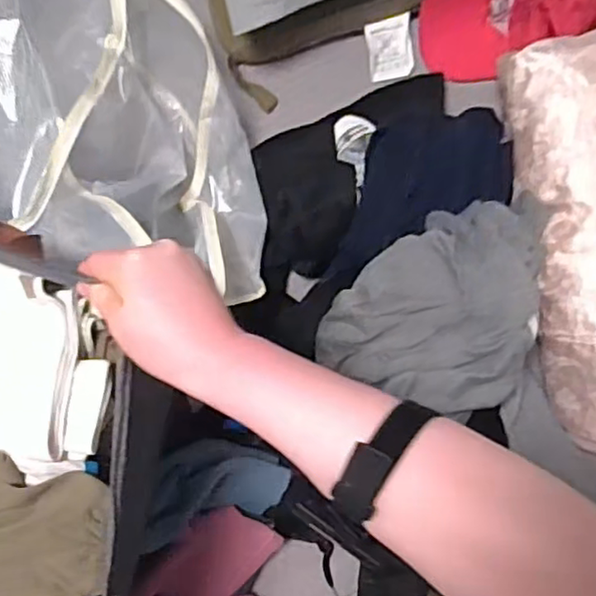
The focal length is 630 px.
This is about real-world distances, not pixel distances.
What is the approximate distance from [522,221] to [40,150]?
52.9cm

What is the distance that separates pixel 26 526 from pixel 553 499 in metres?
0.39

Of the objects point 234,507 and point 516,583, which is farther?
point 234,507

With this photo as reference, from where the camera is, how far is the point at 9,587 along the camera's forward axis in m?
0.45

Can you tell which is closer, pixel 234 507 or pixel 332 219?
pixel 234 507

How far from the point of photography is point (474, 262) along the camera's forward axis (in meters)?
0.74

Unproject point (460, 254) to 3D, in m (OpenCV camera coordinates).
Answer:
(0.168, -0.033, 0.749)

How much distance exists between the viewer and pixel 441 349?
2.377 feet

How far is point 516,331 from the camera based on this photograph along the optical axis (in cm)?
73.1

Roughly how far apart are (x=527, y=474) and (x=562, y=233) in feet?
1.69

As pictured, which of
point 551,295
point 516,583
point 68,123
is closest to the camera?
point 516,583

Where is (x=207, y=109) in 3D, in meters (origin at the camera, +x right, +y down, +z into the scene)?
(-0.113, -0.205, 0.796)

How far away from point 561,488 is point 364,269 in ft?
1.63

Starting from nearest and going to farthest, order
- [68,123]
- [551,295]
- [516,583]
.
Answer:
[516,583] → [68,123] → [551,295]

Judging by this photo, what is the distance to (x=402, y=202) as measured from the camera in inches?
34.68

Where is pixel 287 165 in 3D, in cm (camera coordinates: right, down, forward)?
(-2.2, -15.0, 85.3)

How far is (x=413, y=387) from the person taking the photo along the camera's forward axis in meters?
0.71

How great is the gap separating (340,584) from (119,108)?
0.69m

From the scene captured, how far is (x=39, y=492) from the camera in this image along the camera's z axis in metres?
0.47

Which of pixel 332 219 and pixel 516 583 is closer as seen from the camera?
pixel 516 583

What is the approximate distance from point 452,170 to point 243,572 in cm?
56.4

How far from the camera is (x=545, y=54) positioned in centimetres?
81.4

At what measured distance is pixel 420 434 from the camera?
33.9 cm
